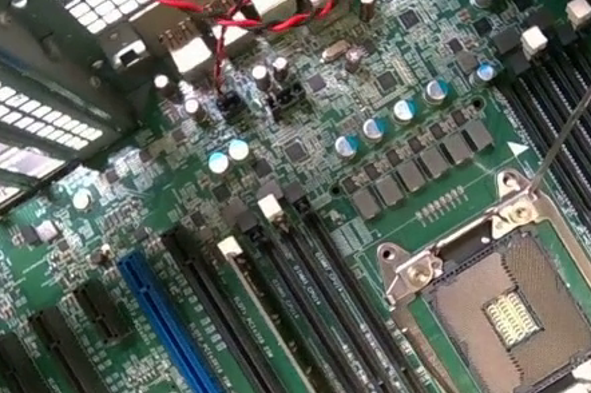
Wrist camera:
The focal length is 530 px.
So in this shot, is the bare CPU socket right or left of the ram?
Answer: right
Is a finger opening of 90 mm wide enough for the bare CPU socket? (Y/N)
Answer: Y
